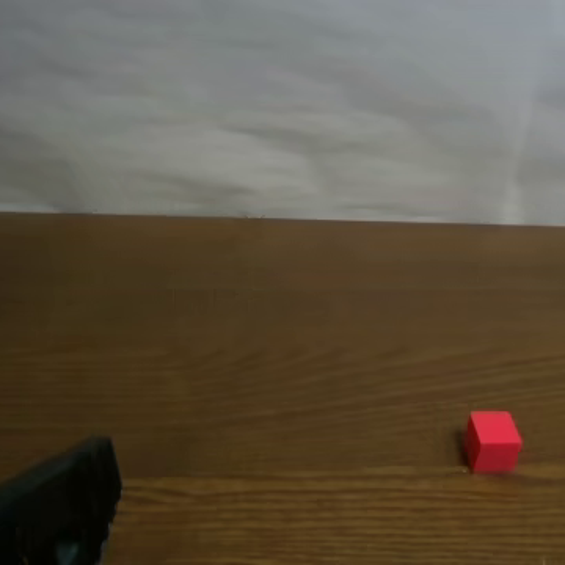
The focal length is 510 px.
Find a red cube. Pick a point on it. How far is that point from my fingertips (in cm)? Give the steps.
Where the fingertips would meet: pixel (357, 472), depth ≈ 9.6 cm
Red cube: pixel (490, 433), depth ≈ 30.9 cm
Ahead = object depth - fingertip depth = 30.9 - 9.6 = 21.3 cm
Right of the fingertips ≈ 8.2 cm
Down from the fingertips ≈ 5.6 cm
Straight-line distance = sqrt(ahead^2 + right^2 + down^2) = sqrt(21.3^2 + 8.2^2 + 5.6^2) = 23.5 cm
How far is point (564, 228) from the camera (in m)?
0.675
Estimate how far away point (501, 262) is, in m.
0.574
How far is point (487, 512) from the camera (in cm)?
29.2
